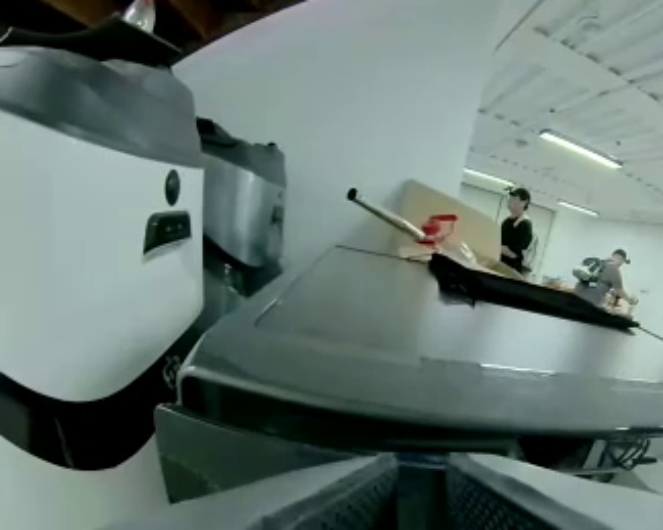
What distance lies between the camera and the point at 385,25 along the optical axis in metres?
1.301

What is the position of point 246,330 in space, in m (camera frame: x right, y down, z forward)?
(-0.049, 0.036, 0.177)

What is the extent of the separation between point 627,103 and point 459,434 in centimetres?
336.0

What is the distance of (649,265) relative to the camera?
337.2 cm

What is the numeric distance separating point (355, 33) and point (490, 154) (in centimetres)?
373.1

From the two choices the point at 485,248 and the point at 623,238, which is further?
the point at 623,238

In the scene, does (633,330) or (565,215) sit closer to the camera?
(633,330)

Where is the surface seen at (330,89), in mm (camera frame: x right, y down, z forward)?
(-35, -813, 1382)

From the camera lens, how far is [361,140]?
1434 mm

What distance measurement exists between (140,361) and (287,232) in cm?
115.3

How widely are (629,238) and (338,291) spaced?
6.049 metres

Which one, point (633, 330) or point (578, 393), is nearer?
point (578, 393)

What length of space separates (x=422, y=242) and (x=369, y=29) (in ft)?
3.726

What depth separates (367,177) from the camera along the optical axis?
1.469 m

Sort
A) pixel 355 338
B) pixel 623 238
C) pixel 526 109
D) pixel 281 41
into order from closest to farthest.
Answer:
pixel 355 338 → pixel 281 41 → pixel 526 109 → pixel 623 238

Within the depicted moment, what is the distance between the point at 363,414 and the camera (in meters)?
0.118

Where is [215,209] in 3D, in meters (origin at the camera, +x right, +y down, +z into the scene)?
(-0.355, -0.170, 0.970)

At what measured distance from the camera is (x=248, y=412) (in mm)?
130

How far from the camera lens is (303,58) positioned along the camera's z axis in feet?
4.435

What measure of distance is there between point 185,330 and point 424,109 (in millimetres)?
1393

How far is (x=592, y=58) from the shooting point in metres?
1.591

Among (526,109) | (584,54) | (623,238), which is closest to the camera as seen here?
(584,54)

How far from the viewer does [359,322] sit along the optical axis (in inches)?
8.60
